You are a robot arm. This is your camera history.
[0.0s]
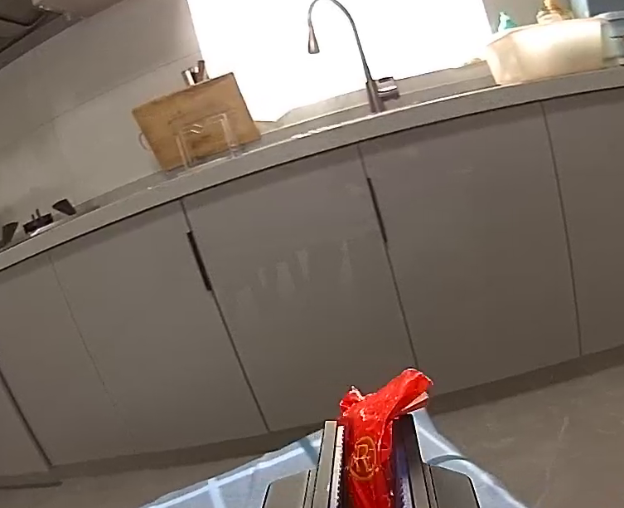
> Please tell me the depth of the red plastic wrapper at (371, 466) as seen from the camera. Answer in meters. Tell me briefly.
I'd estimate 0.106 m.
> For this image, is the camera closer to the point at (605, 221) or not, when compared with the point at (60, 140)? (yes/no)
yes
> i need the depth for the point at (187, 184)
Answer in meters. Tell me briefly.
The camera is 1.154 m from the point at (187, 184).
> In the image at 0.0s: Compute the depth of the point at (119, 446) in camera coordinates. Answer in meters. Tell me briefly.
The depth is 1.392 m.
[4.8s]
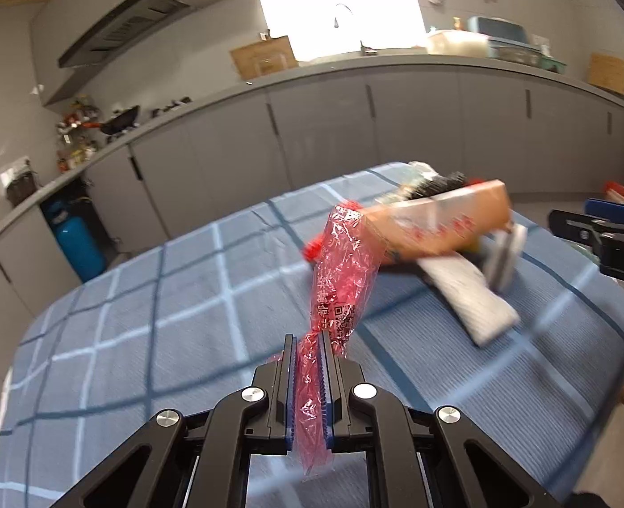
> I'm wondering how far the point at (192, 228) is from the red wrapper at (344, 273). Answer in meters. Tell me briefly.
Around 1.511 m, point to point.
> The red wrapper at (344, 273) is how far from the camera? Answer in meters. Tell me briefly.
It's about 0.141 m away.
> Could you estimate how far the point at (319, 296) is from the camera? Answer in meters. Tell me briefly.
Close to 0.136 m.
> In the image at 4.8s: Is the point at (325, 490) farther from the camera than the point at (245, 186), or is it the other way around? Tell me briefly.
Probably the point at (245, 186).
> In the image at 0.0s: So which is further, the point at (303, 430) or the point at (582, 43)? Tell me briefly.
the point at (303, 430)
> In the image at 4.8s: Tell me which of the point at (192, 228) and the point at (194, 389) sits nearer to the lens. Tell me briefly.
Closer: the point at (194, 389)
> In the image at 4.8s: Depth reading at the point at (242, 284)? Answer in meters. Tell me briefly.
Somewhere near 0.313 m.
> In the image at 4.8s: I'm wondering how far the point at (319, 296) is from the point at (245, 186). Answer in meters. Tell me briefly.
That's roughly 1.270 m.
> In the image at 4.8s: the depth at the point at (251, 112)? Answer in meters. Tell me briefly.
It's about 1.095 m away.
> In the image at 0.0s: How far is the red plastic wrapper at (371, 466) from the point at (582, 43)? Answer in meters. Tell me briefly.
My estimate is 1.200 m.
